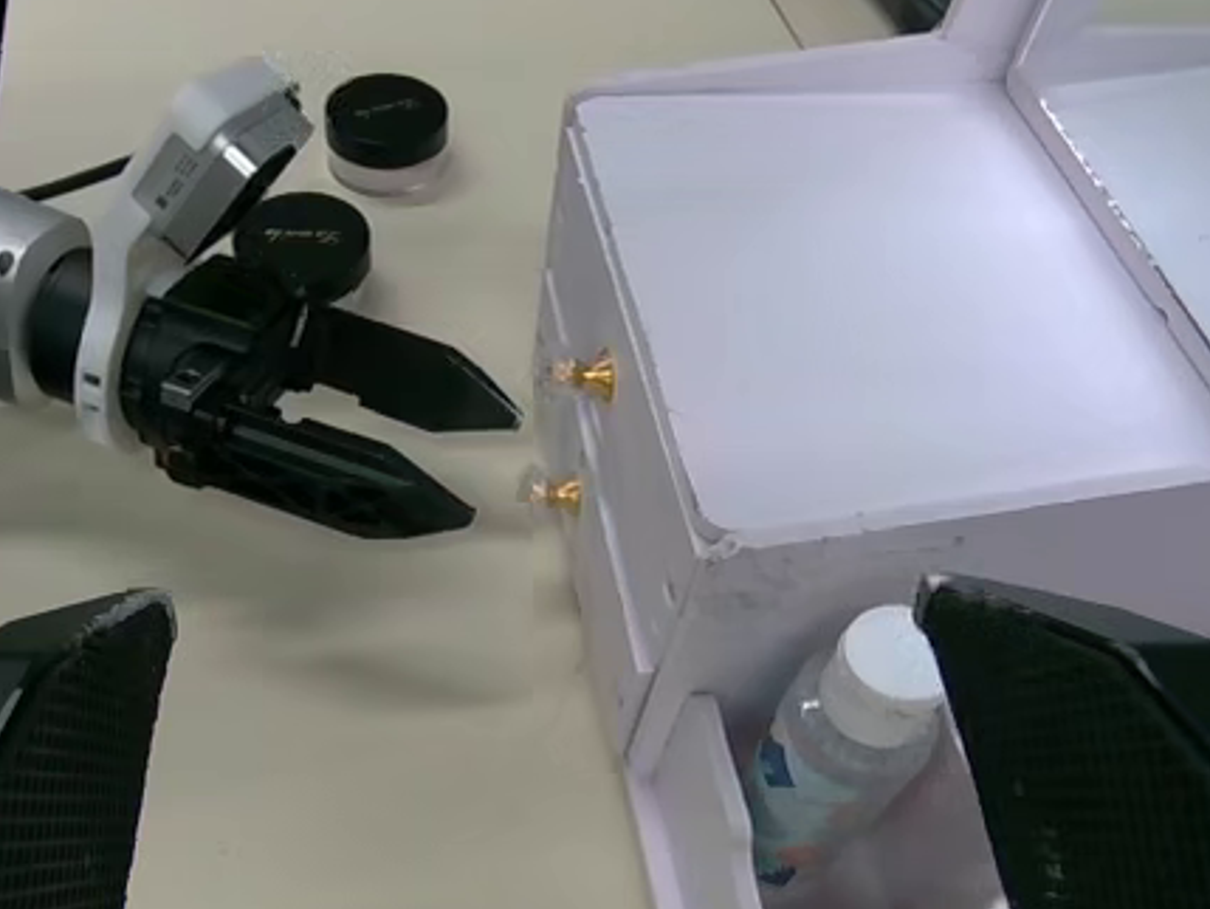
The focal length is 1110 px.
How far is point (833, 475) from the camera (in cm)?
23.4
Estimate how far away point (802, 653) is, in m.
0.258
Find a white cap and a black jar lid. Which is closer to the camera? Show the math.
White cap: pixel (878, 687), depth ≈ 21.2 cm
Black jar lid: pixel (382, 117), depth ≈ 45.7 cm
Compare the depths: 21.2 < 45.7
Answer: white cap
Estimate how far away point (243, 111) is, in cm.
27.9
